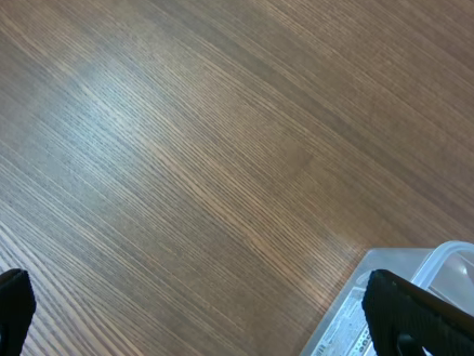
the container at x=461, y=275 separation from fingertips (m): 0.33
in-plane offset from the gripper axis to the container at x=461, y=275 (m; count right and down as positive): [0.23, 0.16]
